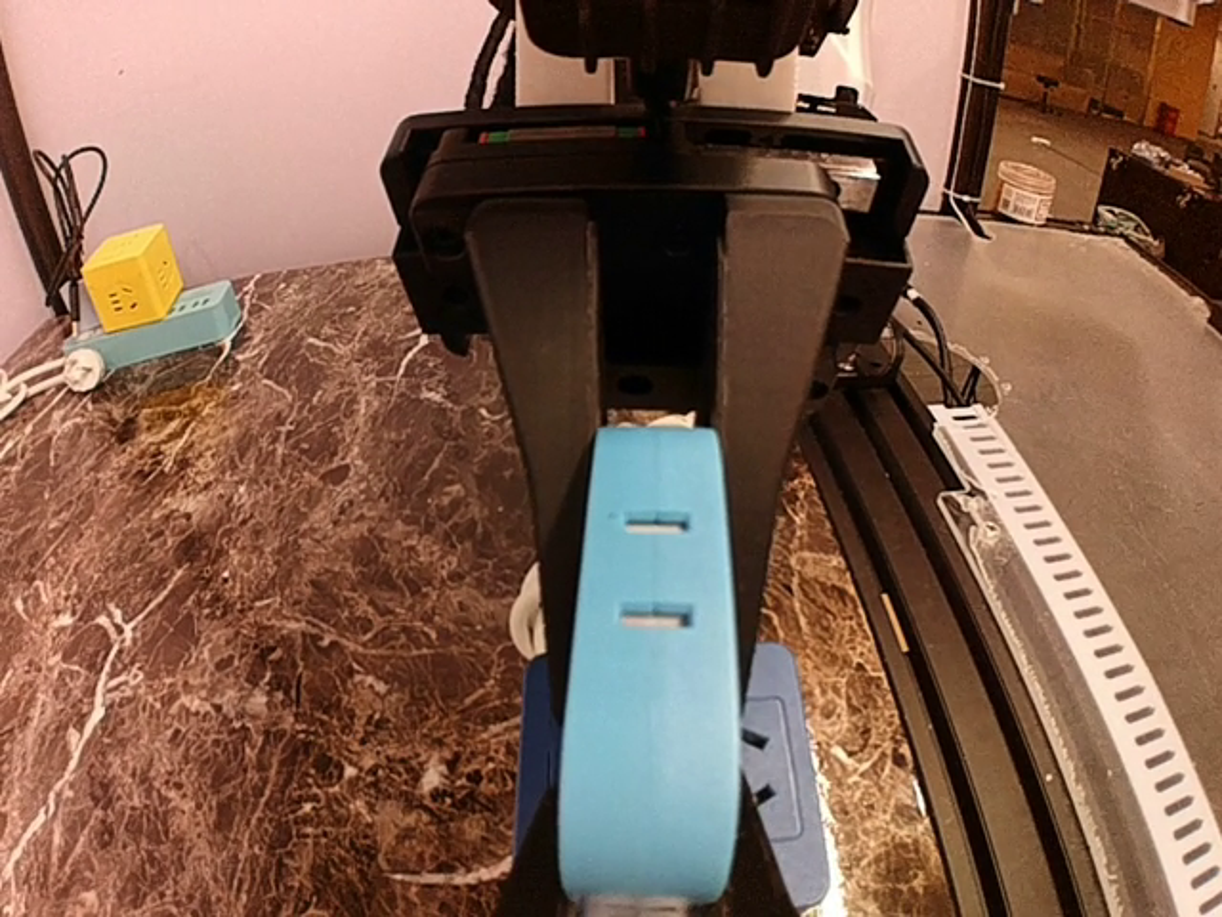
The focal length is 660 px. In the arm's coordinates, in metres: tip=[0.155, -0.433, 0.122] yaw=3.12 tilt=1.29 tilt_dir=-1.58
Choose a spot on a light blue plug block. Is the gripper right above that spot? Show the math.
Light blue plug block: at (652, 788)
Where the gripper would land: (611, 808)
Gap right in the picture ~ 0.004 m
Gap up in the picture ~ -0.013 m (measured parallel to the ground, though from here the point appears above the landing spot)
Picture right, in the arm's axes = (cos(yaw), sin(yaw)) = (cos(3.12), sin(3.12)) = (-1.000, 0.022)
Picture up, in the arm's axes = (-sin(yaw), cos(yaw)) = (-0.022, -1.000)
Move = gap right * picture right + gap up * picture up = 0.004 * (-1.000, 0.022) + (-0.013) * (-0.022, -1.000) = (-0.004, 0.013) m
New position = tip + move = (0.155, -0.433) + (-0.004, 0.013) = (0.151, -0.420) m
Length of the move = sqrt((-0.004)**2 + 0.013**2) = 0.014 m
Lined up (within 0.02 m)? 0.014 < 0.02, so yes
